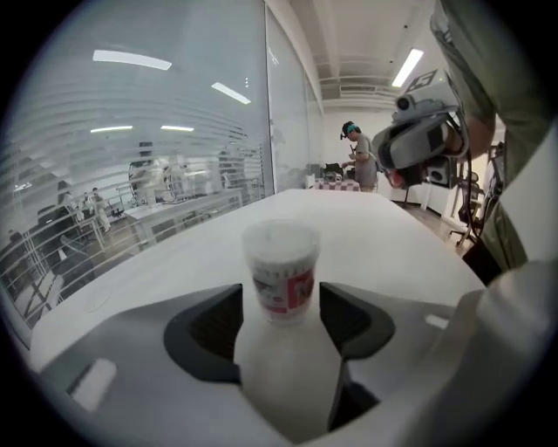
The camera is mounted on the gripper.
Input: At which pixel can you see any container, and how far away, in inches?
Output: 281,269, 2.7 inches
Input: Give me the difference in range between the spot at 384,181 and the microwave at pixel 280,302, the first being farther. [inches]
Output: The camera can't see the microwave from here.
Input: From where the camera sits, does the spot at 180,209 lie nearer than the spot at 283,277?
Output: no
